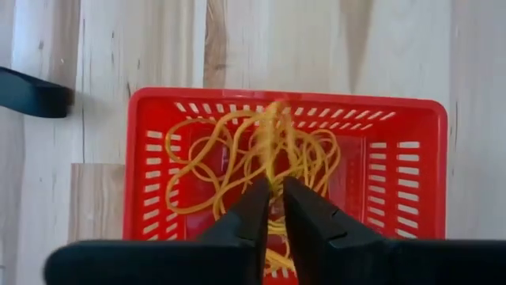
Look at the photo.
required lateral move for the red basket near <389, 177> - right
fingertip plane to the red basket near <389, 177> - 4.4 centimetres
